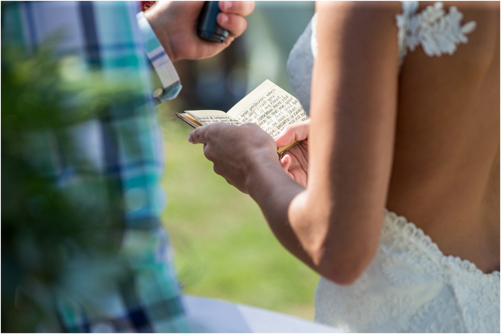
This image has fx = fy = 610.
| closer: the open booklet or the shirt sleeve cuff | the open booklet |
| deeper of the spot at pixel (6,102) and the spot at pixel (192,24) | the spot at pixel (192,24) |
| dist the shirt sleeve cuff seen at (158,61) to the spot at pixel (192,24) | 9.9 cm |
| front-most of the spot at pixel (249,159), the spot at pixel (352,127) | the spot at pixel (352,127) |
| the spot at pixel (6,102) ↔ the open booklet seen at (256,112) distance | 32.2 cm |
